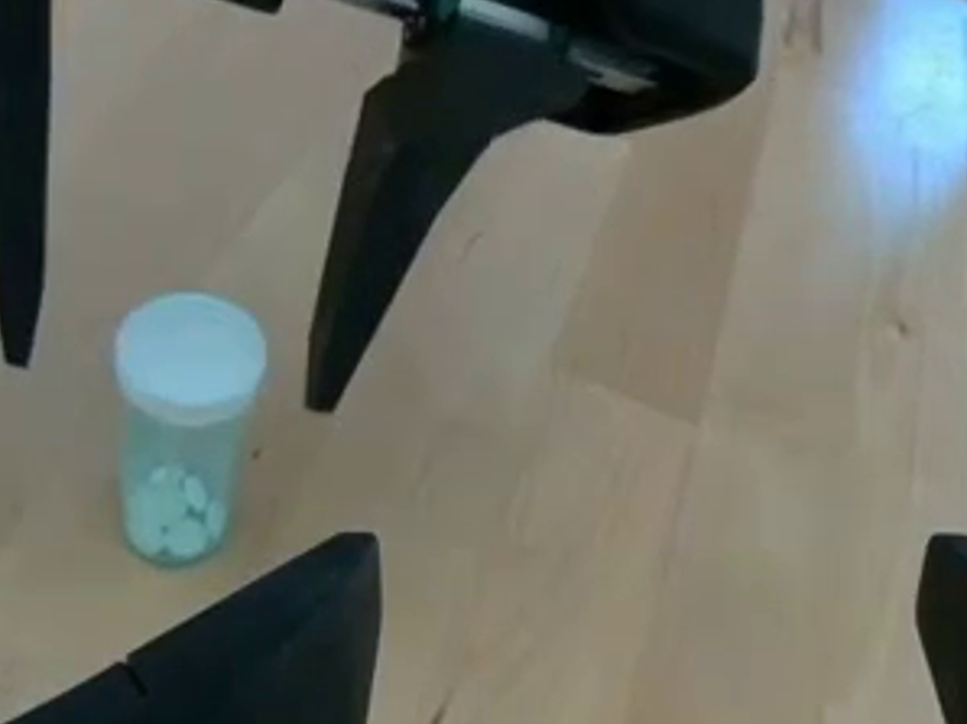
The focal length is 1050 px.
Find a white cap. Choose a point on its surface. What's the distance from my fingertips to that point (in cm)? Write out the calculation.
Where the fingertips would meet: at (648, 600), depth ≈ 11.0 cm
White cap: at (193, 345), depth ≈ 18.9 cm
Forward = object depth − fingertip depth = 18.9 − 11.0 = 7.9 cm
Right of the fingertips ≈ -7.4 cm
Down from the fingertips ≈ -3.2 cm
Total distance = √(forward² + right² + down²) = √(7.9² + (-7.4)² + (-3.2)²) = 11.3 cm
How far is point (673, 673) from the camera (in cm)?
25.2
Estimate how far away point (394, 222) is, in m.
0.196
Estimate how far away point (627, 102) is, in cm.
22.9
